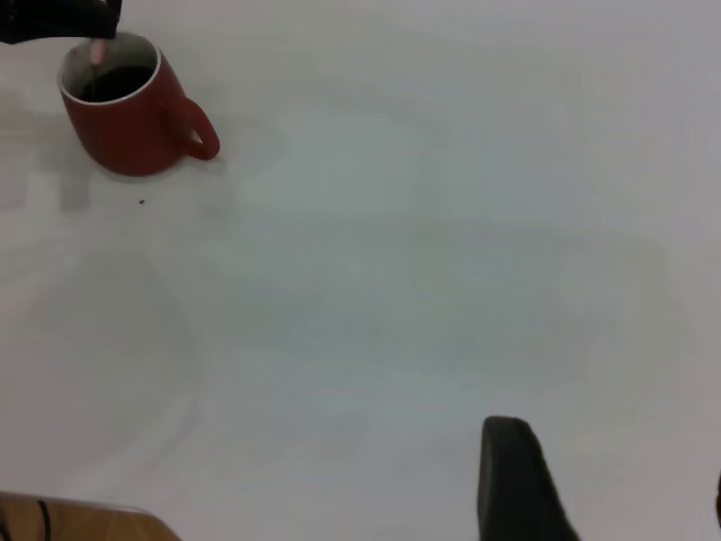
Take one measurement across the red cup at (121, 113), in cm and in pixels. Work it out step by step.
Physical span ≈ 8.0 cm
Edges: (78, 135), (180, 84)
Span in the image = √((180 − 78)² + (135 − 84)²) = 114 px
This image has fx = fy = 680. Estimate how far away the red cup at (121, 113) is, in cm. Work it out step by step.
Distance from the camera = focal length × physical span / span in the image = 680 × 8.0 / 114 = 47.7 cm
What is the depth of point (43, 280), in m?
0.482
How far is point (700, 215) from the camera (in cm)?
50.3
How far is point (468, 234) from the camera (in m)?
0.497
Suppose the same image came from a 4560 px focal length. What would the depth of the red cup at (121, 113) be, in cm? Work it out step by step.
Distance from the camera = focal length × physical span / span in the image = 4560 × 8.0 / 114 = 320.0 cm
